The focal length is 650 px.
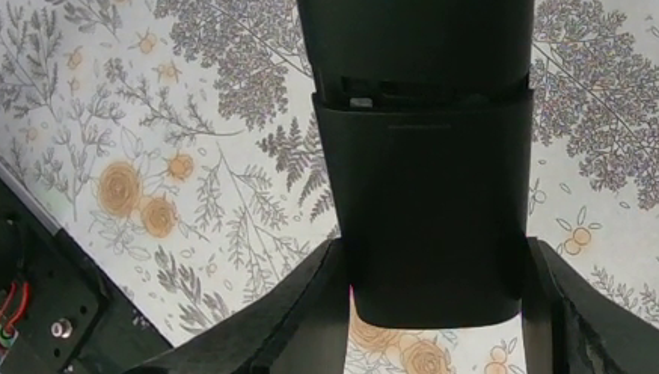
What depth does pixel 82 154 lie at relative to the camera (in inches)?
20.31

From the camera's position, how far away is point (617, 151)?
33.3 centimetres

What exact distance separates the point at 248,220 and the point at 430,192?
32.7 centimetres

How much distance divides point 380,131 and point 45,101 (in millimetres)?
474

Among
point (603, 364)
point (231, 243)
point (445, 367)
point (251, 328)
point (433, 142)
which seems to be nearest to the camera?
point (603, 364)

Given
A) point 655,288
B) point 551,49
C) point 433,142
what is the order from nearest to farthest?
point 433,142 < point 655,288 < point 551,49

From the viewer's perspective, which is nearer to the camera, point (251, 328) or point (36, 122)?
point (251, 328)

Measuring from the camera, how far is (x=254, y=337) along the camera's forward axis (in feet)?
0.304

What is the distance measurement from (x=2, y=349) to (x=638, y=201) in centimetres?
47.9

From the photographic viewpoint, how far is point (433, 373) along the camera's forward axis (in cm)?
38.1

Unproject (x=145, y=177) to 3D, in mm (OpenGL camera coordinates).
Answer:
(-127, 7, -487)

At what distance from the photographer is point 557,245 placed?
34.8 centimetres

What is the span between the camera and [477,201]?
12.6cm

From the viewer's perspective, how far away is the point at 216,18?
461mm

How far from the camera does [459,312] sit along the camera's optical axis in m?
0.145

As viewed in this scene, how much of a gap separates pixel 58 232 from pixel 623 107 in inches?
16.24

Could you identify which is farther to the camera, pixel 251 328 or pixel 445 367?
pixel 445 367

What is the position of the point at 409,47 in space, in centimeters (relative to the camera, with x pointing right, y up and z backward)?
(1.4, 2.3, -10.8)

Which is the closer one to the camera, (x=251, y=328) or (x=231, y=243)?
(x=251, y=328)

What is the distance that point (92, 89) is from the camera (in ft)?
1.681

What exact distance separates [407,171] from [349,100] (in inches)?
0.70

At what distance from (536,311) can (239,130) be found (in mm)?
346

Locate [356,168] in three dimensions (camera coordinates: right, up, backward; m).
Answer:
(0.006, 0.004, -0.126)
